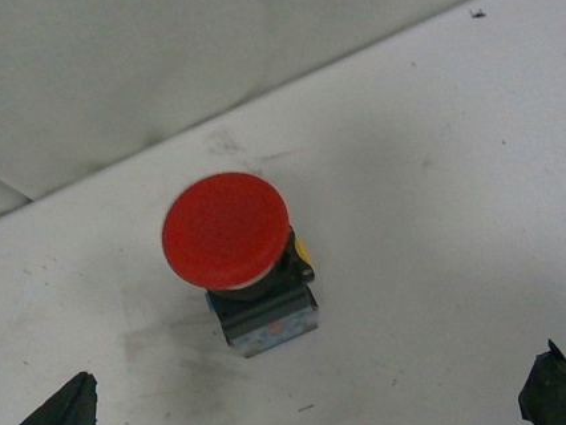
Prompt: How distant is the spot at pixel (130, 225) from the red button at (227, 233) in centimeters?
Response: 11.1 cm

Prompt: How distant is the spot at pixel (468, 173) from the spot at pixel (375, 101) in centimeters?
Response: 5.8 cm

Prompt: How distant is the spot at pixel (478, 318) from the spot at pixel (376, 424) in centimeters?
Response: 5.7 cm

